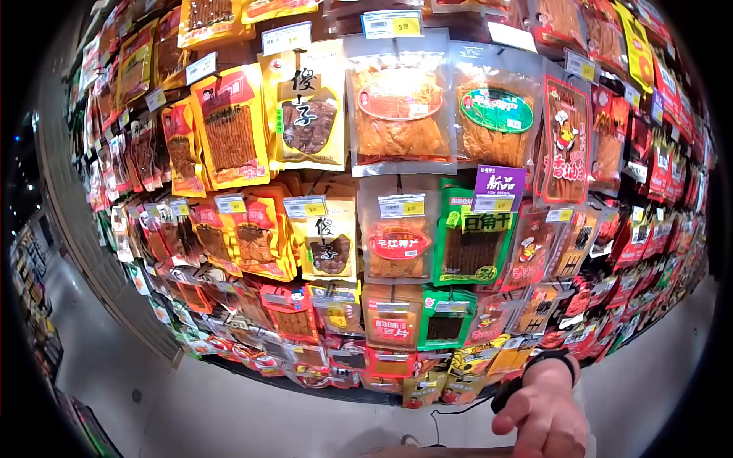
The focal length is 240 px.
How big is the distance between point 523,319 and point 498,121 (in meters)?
0.708

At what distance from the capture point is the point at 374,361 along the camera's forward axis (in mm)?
853

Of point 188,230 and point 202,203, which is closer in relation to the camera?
point 202,203

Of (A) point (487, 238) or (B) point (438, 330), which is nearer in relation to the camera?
(A) point (487, 238)

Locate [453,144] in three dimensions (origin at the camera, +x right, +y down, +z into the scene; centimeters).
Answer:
(14.0, -12.7, 34.6)

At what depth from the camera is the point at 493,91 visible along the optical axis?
0.303 metres

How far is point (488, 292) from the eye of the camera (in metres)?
0.639

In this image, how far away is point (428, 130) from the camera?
334 millimetres

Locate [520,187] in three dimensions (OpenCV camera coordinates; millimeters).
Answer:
(274, -62, 350)

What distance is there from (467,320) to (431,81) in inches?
24.95

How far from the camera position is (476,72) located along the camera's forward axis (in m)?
0.312

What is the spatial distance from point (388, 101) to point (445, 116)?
0.308 ft

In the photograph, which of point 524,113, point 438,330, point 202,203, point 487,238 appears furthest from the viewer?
point 438,330

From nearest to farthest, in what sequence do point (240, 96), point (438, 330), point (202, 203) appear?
point (240, 96)
point (202, 203)
point (438, 330)

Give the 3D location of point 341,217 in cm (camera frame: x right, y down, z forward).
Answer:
(-5.6, -1.2, 53.8)

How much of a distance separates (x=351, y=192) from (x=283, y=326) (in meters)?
0.517

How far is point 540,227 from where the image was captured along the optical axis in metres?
0.438

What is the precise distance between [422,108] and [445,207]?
8.73 inches

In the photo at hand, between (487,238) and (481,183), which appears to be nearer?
(481,183)

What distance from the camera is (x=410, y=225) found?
50.6cm

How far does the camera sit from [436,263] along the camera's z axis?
1.787 feet

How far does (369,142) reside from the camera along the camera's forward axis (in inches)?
14.38

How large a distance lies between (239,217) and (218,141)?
0.682 ft
